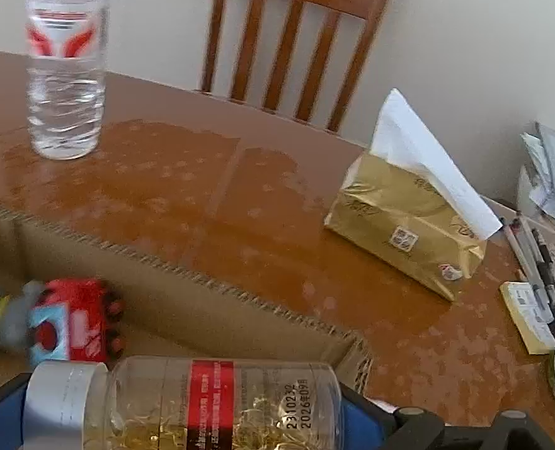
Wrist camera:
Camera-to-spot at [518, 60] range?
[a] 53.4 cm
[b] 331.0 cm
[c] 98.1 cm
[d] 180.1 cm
[c]
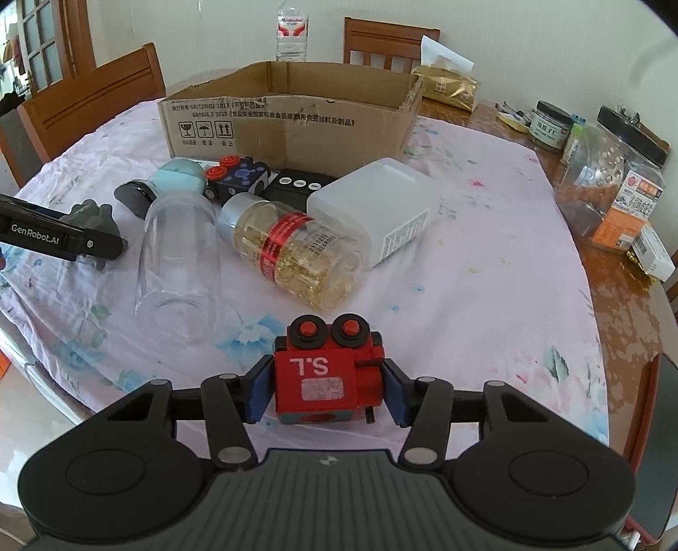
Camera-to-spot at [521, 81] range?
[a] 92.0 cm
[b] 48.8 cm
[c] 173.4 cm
[a]
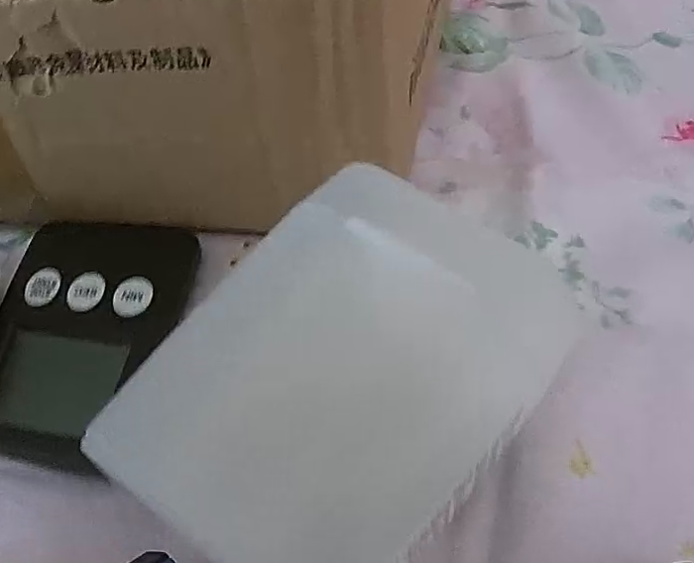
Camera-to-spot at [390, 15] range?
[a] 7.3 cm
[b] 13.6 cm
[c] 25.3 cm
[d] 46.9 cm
[b]
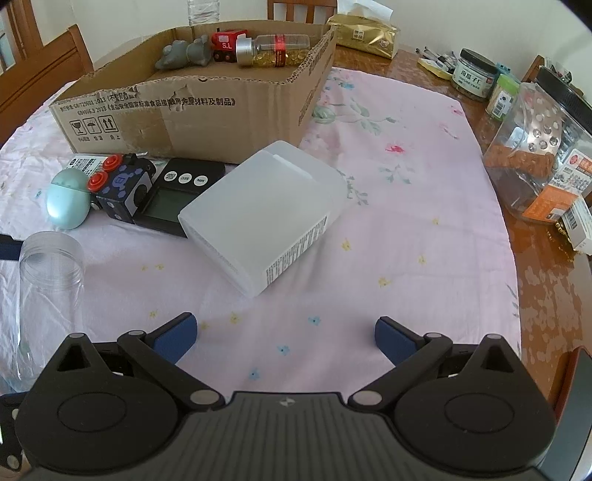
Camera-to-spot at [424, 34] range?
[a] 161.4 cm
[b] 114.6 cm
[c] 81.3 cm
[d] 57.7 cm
[c]
